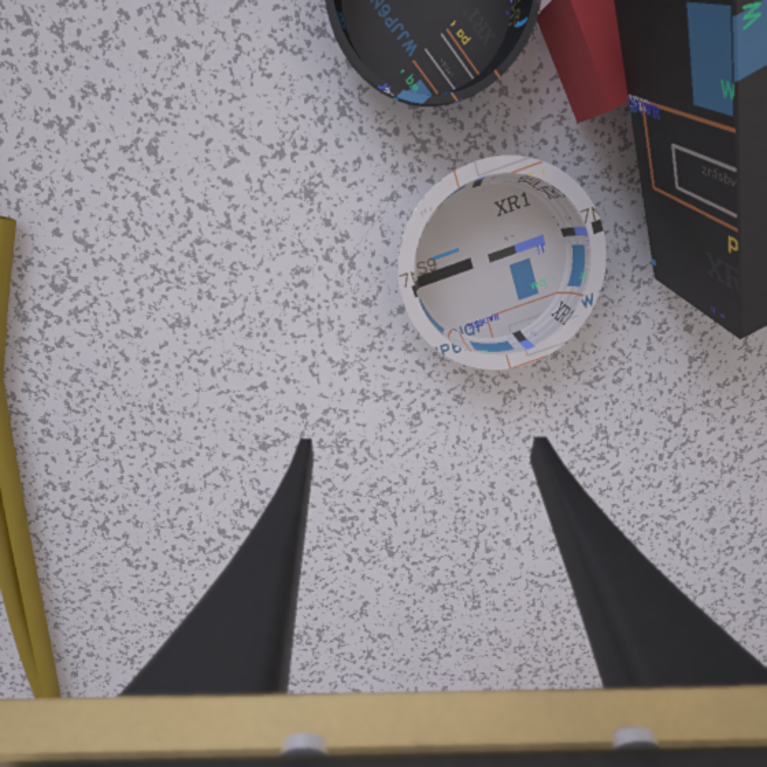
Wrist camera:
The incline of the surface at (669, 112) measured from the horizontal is 90°.
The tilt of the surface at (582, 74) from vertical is 0°.
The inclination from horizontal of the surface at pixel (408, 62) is 0°.
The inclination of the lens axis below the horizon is 72°.
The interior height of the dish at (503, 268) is 15 mm.
